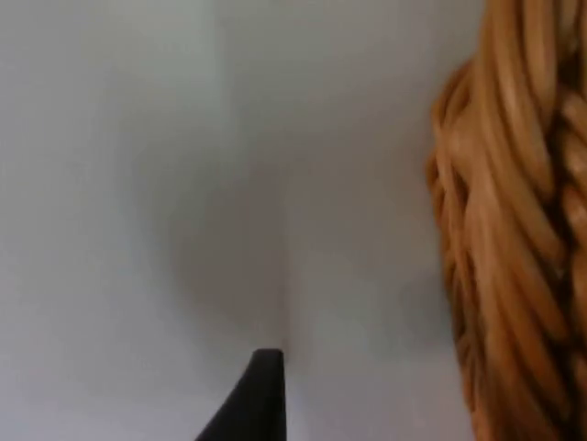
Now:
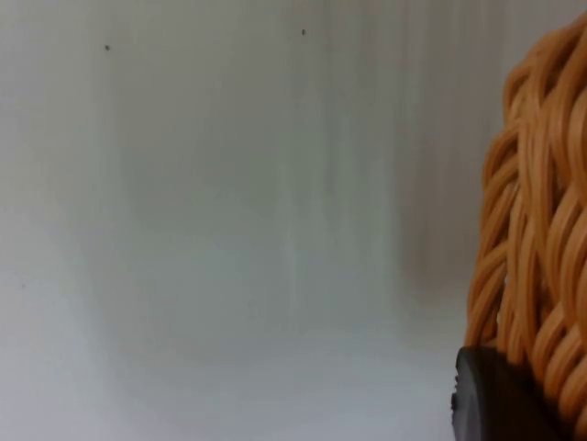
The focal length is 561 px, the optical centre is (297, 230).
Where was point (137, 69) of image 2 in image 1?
out of view
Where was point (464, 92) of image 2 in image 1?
[242, 239]
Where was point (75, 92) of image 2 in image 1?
out of view
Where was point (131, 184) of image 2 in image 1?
out of view
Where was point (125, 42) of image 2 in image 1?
out of view
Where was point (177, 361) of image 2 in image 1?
out of view
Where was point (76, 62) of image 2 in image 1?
out of view
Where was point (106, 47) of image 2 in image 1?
out of view
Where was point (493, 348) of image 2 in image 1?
on the gripper
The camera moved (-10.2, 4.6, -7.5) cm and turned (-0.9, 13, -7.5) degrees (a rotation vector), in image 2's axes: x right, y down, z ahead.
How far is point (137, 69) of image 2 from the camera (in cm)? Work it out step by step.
In image 1: out of view, so can't triangulate
Estimated depth ≈ 14.9 cm
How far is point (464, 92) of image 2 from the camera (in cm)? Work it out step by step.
In image 1: (242, 239)
Lens distortion: small
With the camera's turn undone = (242, 239) rotated by (0.9, -13, 7.5) degrees = (108, 214)
Disparity in x = 108 - 464 = -356 px
Pixels from centre = 108 - 297 = -189 px
Depth = (focal length · move right - pixels from centre · move ahead) / disparity = (561 · (-10.2) - (-189) · (-7.5)) / (-356) = (-5722.2 - 1417.5) / (-356) = -7139.7 / (-356) = 20.1 cm
